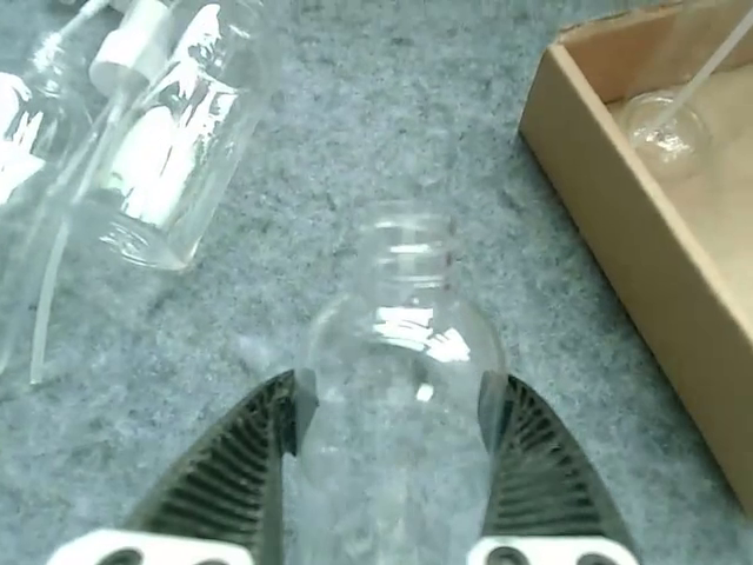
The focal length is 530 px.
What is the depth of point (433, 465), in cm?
11.2
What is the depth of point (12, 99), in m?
0.18
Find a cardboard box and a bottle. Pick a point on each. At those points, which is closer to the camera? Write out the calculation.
Cardboard box: pixel (671, 244), depth ≈ 14.6 cm
Bottle: pixel (385, 489), depth ≈ 11.2 cm
Compare the depths: 11.2 < 14.6
Closer: bottle
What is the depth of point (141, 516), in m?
0.07
